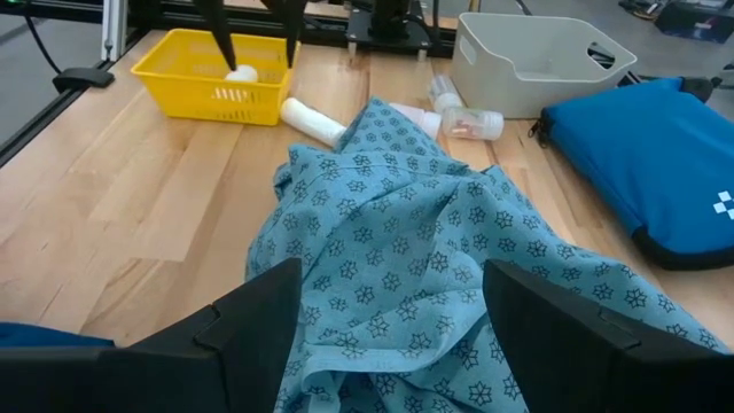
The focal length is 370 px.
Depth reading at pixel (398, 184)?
about 7.9 inches
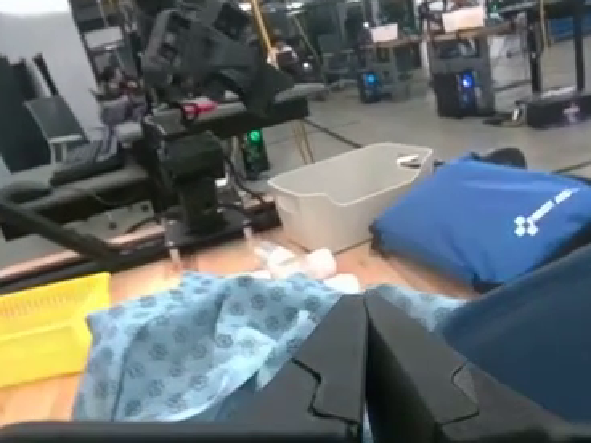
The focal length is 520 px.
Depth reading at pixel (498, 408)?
about 2.3 inches
